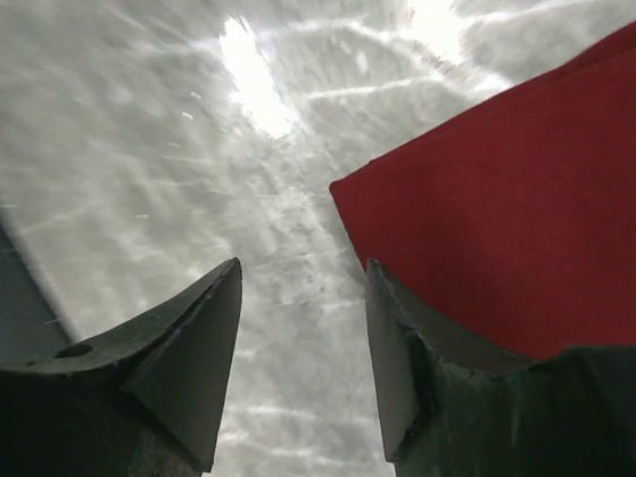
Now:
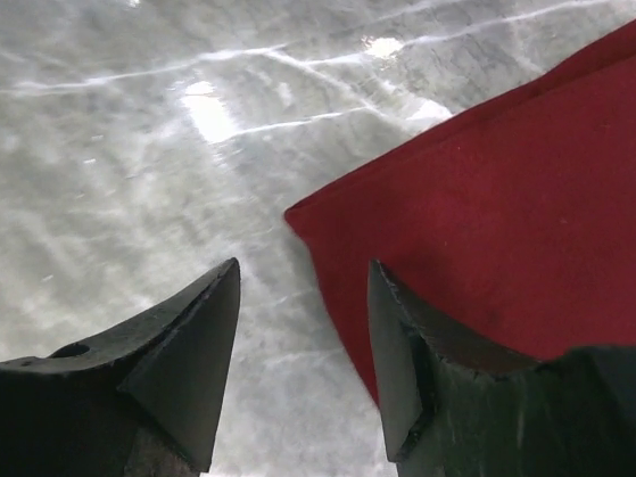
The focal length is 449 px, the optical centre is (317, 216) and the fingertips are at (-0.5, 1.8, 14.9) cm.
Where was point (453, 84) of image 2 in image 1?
[518, 58]
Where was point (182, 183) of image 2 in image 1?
[264, 139]
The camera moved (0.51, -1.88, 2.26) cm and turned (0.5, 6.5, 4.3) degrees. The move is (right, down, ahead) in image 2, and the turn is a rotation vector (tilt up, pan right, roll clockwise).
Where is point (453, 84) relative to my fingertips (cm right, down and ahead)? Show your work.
In image 1: (518, 58)
Lens distortion: small, but the shift is too small to rely on once the turn is undone
Estimated depth ≈ 17.1 cm
Right of the camera = (x − centre x) × depth ÷ focal length = (453 − 317) × 17.1 ÷ 449 = 5.2 cm
Down from the camera = (y − centre y) × depth ÷ focal length = (84 − 216) × 17.1 ÷ 449 = -5.0 cm
Offset = (right, down, depth) − fingertips = (5.2, -5.0, 17.1) − (-0.5, 1.8, 14.9) = (5.7, -6.8, 2.2) cm
Between the fingers? no
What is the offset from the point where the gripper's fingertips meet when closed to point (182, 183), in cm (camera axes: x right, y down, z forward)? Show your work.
In image 1: (264, 139)
Lens distortion: small
Corrected for the turn = (264, 139) rotated by (-0.5, -6.5, -4.3) degrees = (206, 148)
Parallax in y = 148 − 183 = -35 px
Pixels from centre = 148 − 216 = -68 px
Depth = (focal length × move down − pixels from centre × move ahead) ÷ parallax = (449 × (-1.88) − (-68) × 2.26) ÷ (-35) = (-844.12 − (-153.68)) ÷ (-35) = -690.44 ÷ (-35) = 19.7 cm
Right of the camera = (x − centre x) × depth ÷ focal length = (182 − 317) × 19.7 ÷ 449 = -5.9 cm
Down from the camera = (y − centre y) × depth ÷ focal length = (183 − 216) × 19.7 ÷ 449 = -1.4 cm
Offset = (right, down, depth) − fingertips = (-5.9, -1.4, 19.7) − (-0.5, 1.8, 14.9) = (-5.4, -3.2, 4.8) cm
Between the fingers? no
